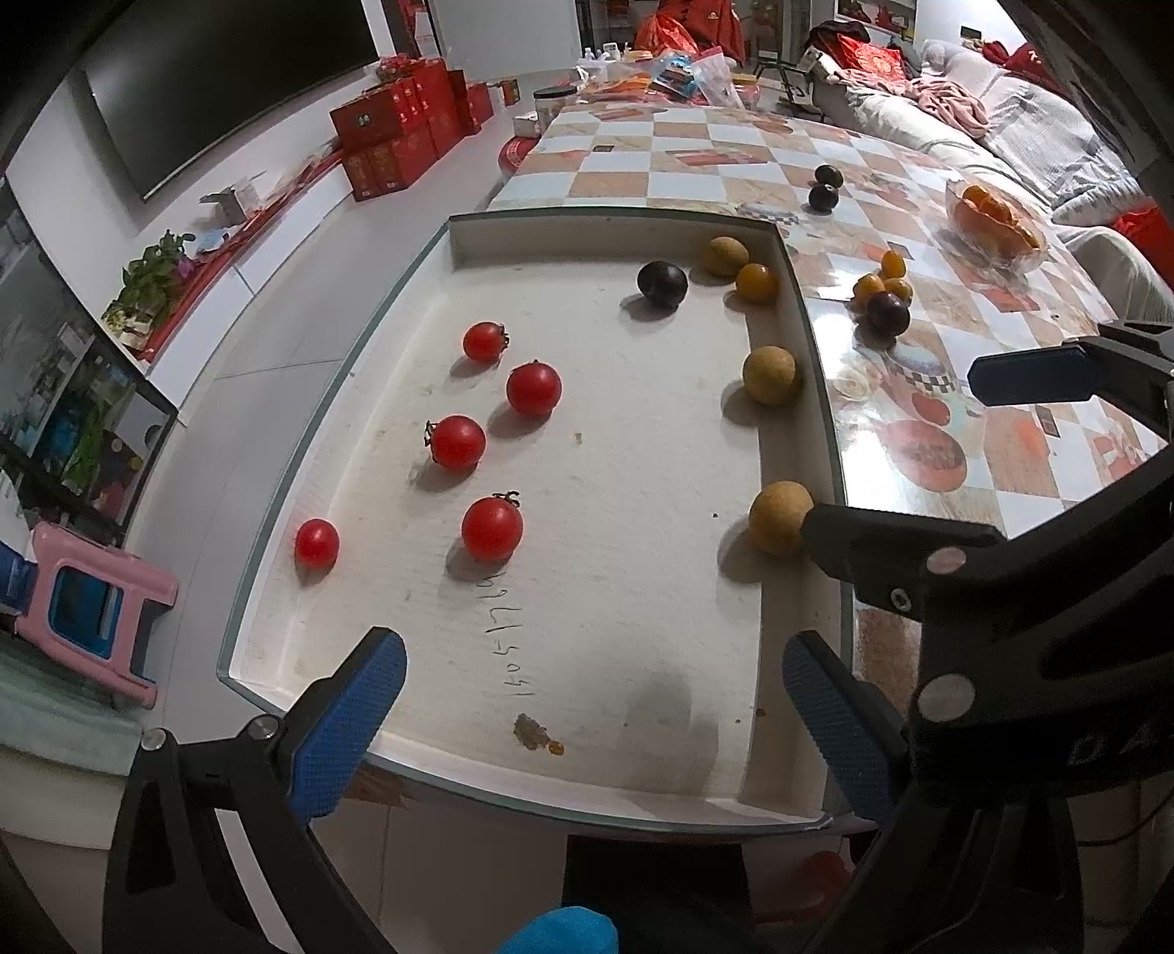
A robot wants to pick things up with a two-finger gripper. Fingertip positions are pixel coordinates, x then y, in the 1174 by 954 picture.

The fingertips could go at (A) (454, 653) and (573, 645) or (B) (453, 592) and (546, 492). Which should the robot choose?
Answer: B

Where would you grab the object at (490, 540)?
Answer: [[448, 545], [555, 535]]

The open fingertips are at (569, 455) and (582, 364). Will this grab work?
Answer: No

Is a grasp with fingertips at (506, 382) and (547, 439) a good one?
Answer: Yes

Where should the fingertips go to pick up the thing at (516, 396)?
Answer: [[489, 418], [588, 390]]

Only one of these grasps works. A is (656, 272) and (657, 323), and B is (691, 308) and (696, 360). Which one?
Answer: A

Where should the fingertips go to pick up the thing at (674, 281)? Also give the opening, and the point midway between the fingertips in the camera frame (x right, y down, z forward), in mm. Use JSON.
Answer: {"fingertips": [[606, 294], [719, 297]], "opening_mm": 61, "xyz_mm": [38, -111, 223]}

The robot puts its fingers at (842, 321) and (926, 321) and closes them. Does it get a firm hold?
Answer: Yes

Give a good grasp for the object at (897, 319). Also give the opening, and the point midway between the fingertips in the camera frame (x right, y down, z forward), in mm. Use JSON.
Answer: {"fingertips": [[847, 302], [924, 338]], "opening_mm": 52, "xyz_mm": [172, -106, 208]}

